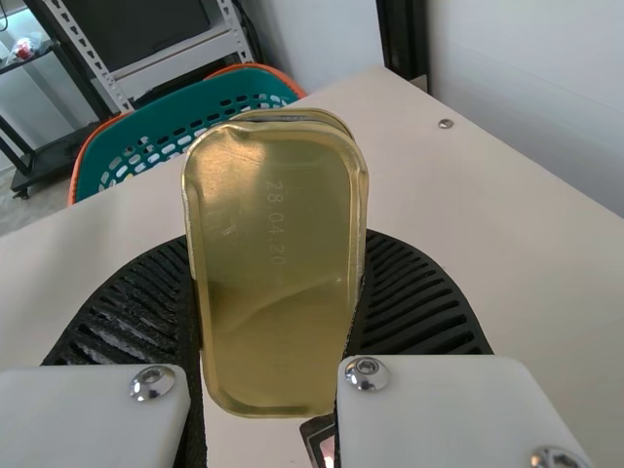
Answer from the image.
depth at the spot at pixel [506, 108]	370 mm
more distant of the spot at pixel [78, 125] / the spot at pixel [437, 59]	the spot at pixel [78, 125]
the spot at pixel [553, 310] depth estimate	226 mm
